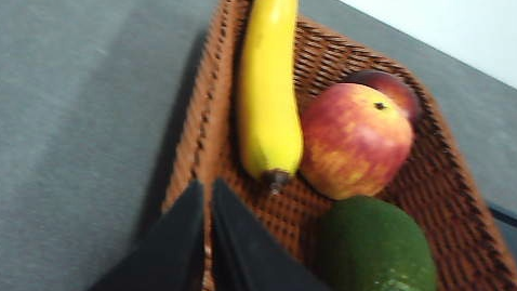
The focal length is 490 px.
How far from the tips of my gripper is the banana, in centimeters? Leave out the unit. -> 21
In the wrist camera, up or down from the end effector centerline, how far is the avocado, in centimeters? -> down: 9
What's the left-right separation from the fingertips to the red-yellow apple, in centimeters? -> right: 9
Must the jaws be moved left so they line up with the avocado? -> no
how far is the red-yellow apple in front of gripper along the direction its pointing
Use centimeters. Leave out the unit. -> 16
